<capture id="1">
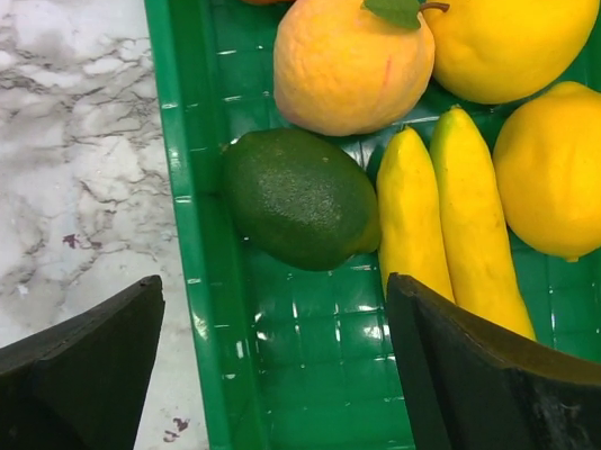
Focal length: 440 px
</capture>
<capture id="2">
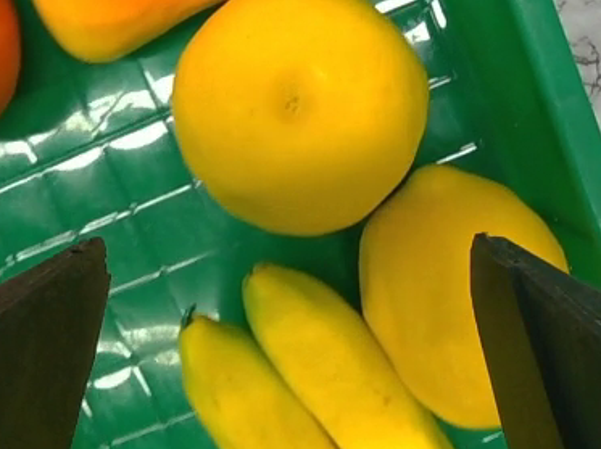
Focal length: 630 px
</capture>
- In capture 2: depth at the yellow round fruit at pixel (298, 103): 159 millimetres
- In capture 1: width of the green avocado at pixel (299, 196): 68 millimetres
